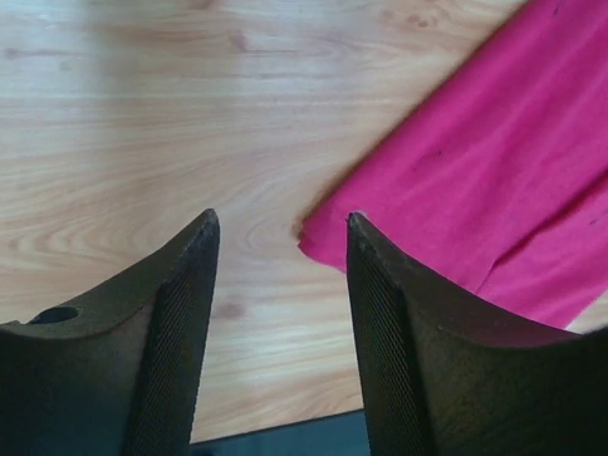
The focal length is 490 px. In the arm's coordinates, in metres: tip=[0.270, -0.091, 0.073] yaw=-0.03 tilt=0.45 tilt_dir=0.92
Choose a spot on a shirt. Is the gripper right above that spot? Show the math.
Shirt: at (528, 142)
Going straight down, the gripper lands at: (241, 138)
Offset right in the picture ≈ 0.144 m
Offset up in the picture ≈ -0.019 m
Picture right, in the arm's axes = (cos(yaw), sin(yaw)) = (cos(-0.03), sin(-0.03)) = (1.000, -0.030)
Picture up, in the arm's axes = (-sin(yaw), cos(yaw)) = (0.030, 1.000)
Move = offset right · picture right + offset up · picture up = 0.144 · (1.000, -0.030) + (-0.019) · (0.030, 1.000) = (0.143, -0.023) m
Goal = tip + move = (0.270, -0.091) + (0.143, -0.023) = (0.413, -0.114) m
Distance to move = √(0.143² + (-0.023)²) = 0.145 m
Lined up (within 0.02 m)? 0.145 ≥ 0.02, so no
